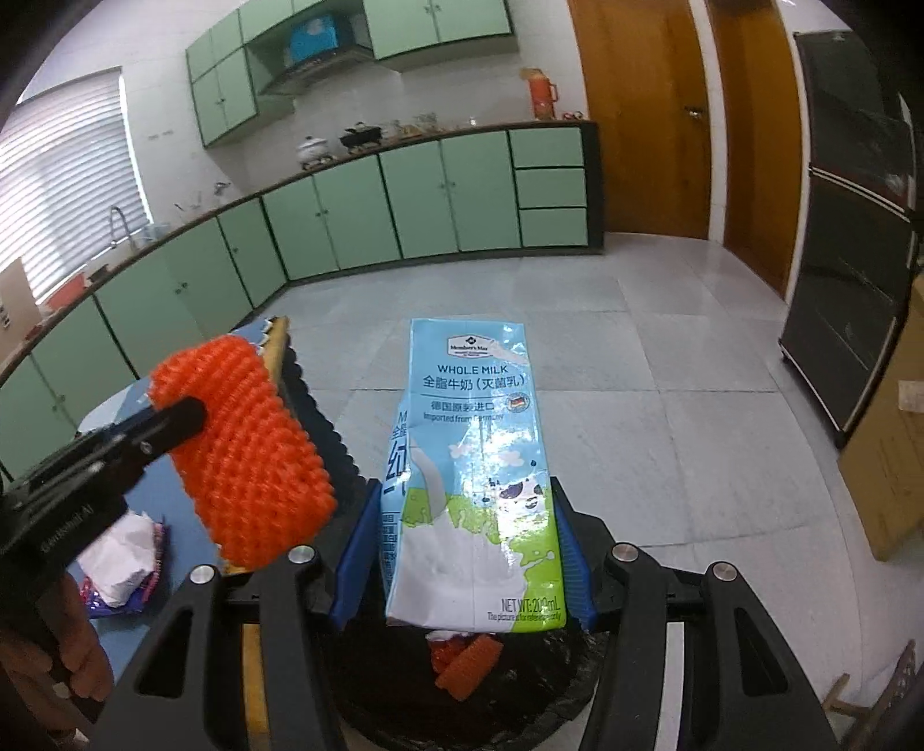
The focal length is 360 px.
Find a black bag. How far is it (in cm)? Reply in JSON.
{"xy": [520, 694], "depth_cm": 29.3}
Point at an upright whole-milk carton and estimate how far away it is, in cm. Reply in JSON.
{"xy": [468, 438], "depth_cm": 11.4}
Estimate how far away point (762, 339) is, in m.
1.03
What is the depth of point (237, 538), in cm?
11.0
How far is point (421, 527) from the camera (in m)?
0.10
